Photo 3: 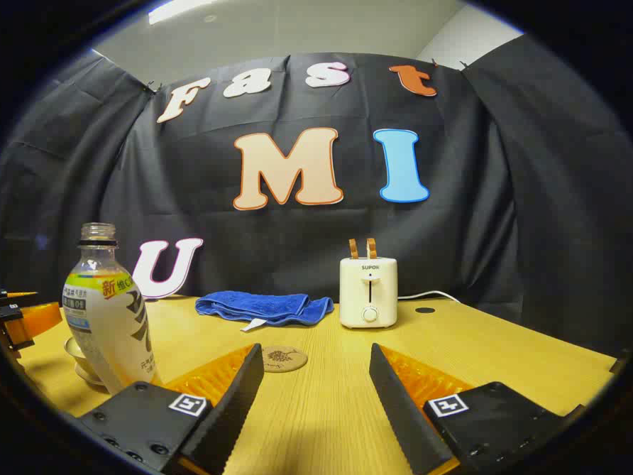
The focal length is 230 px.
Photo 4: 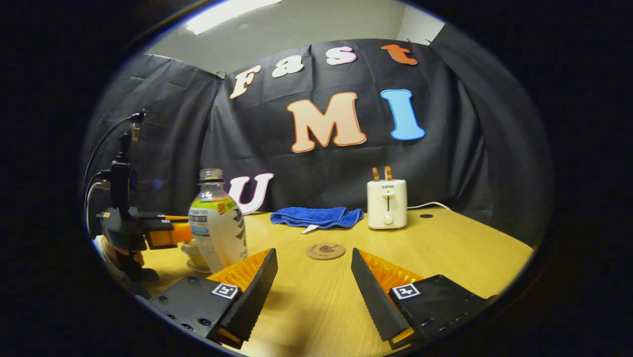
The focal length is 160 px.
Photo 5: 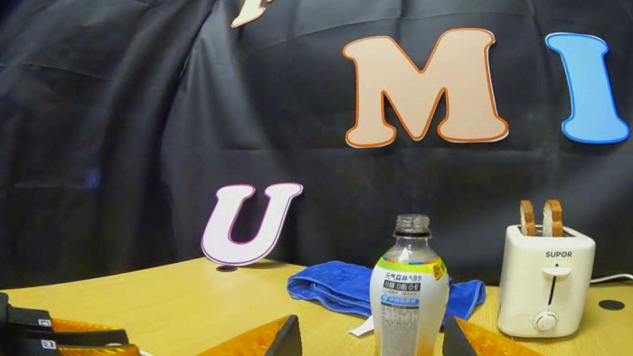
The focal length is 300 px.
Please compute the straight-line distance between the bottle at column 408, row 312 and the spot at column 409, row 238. 64 mm
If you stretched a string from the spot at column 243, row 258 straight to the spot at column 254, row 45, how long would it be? 809 mm
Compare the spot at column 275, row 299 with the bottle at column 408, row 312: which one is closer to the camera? the bottle at column 408, row 312
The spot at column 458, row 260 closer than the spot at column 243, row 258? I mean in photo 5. yes
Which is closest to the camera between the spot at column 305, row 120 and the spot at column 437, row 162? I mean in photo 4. the spot at column 437, row 162
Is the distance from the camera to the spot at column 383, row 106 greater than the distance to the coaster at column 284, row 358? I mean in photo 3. yes
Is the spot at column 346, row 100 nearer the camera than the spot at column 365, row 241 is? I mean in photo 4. no
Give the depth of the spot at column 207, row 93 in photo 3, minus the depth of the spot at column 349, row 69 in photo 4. 118 mm
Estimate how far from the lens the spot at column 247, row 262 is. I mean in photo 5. 759 mm
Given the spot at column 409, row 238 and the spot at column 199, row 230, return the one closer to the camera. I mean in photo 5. the spot at column 409, row 238
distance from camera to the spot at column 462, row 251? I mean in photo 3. 661 mm
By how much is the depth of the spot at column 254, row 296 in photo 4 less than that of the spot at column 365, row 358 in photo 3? 244 mm
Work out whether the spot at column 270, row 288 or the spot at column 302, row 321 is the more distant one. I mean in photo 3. the spot at column 270, row 288
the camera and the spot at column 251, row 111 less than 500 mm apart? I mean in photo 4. no
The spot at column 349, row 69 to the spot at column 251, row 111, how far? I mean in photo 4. 690 mm
